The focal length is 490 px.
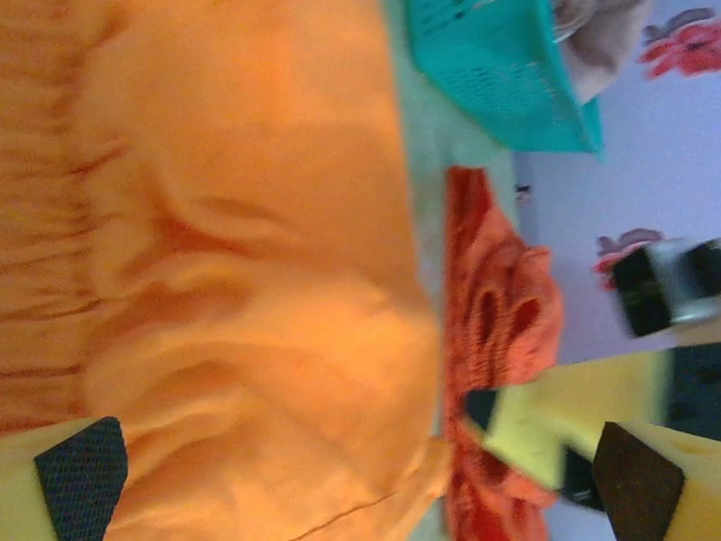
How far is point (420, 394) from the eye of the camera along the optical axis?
0.743 ft

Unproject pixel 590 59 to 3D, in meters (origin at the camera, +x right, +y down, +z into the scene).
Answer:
(0.246, -0.226, 0.519)

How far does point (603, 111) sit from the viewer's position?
2.116 feet

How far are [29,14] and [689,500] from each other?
18.0 centimetres

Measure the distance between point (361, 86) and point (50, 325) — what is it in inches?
6.00

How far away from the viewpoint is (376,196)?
8.74 inches

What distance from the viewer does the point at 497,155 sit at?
56.8 centimetres

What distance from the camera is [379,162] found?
0.225m

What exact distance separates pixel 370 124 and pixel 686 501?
7.17 inches

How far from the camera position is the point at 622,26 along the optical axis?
50.6 cm

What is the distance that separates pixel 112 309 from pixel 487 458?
0.308 metres

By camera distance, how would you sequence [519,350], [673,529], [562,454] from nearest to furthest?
[673,529] → [562,454] → [519,350]

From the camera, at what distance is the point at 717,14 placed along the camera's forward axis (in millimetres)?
586

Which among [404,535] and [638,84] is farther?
[638,84]

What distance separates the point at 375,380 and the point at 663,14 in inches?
26.61

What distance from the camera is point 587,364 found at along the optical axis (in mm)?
160

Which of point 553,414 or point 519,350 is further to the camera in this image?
point 519,350

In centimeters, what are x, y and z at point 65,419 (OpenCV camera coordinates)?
(-7.4, 3.7, 12.1)

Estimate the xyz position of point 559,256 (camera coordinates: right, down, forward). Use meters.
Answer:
(0.269, -0.019, 0.663)

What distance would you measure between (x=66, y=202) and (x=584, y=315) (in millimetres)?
637

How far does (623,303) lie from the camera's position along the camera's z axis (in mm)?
261

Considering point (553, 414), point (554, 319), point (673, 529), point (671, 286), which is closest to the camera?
point (673, 529)

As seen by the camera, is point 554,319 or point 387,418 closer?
point 387,418
